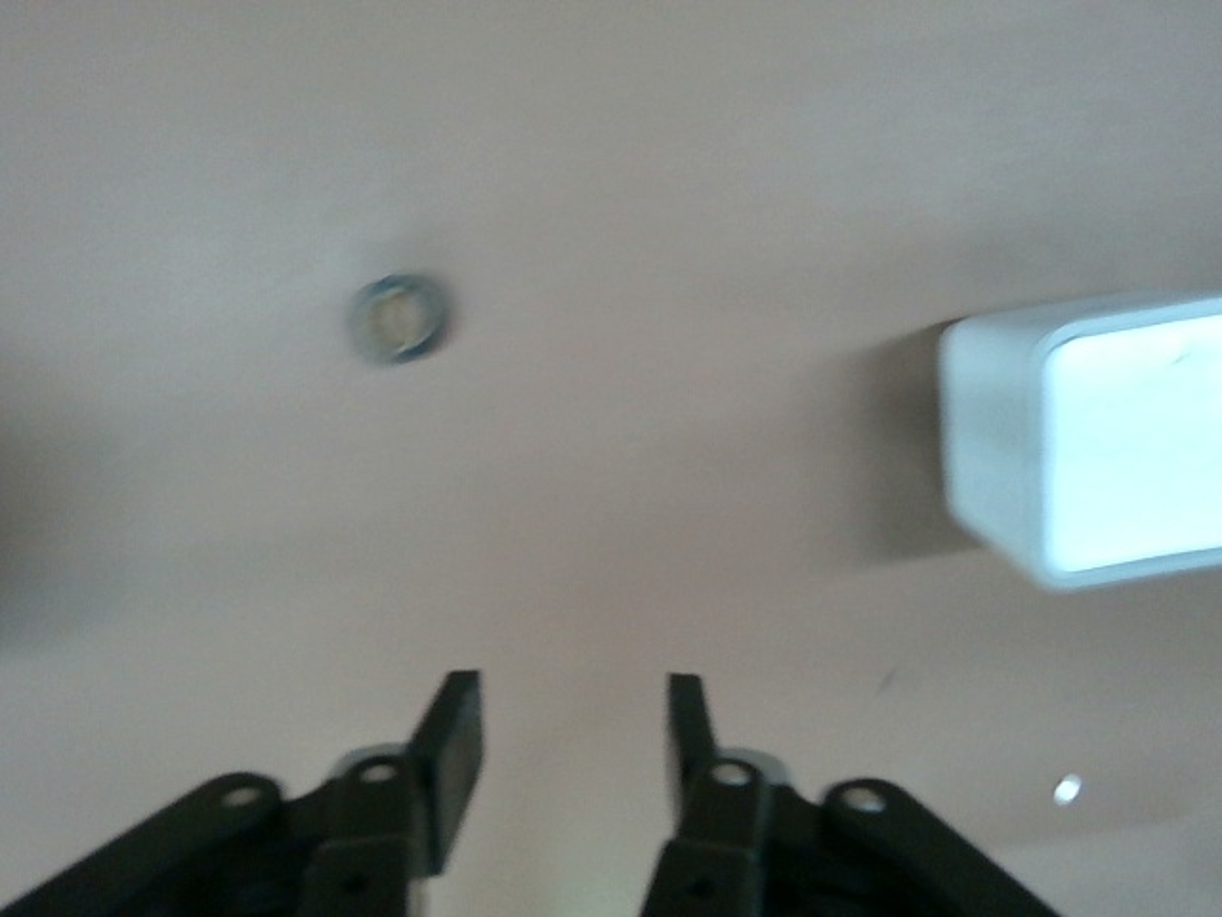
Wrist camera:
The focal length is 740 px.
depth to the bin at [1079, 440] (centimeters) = 38.3
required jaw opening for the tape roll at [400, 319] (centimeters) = 6.5
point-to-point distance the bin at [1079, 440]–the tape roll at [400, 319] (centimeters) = 39.9
